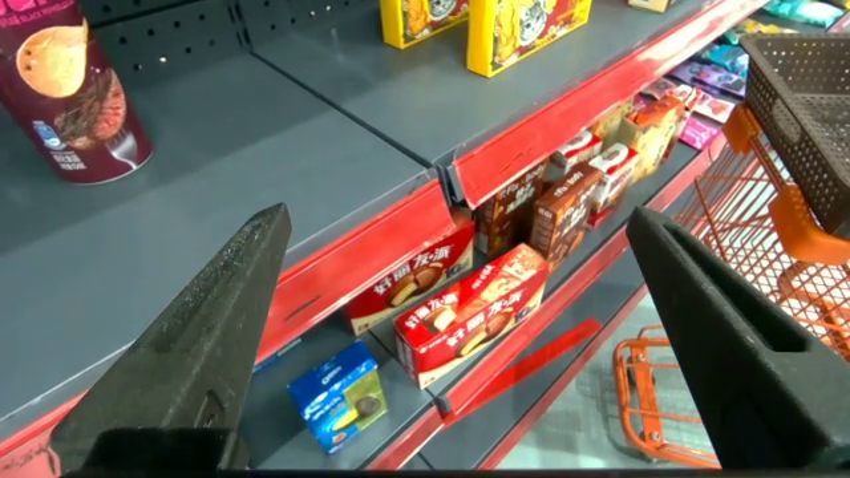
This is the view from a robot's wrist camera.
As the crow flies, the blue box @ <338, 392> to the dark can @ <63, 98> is 36 centimetres.
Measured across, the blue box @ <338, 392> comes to 9 centimetres.
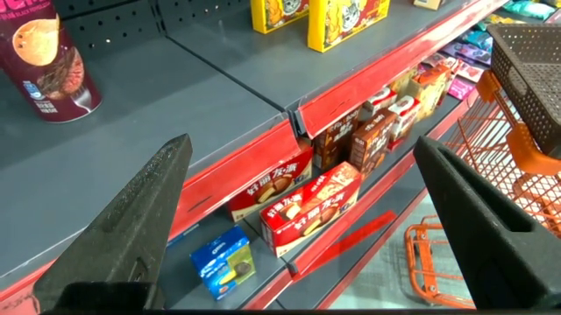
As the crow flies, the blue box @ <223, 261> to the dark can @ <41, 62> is 36 centimetres.
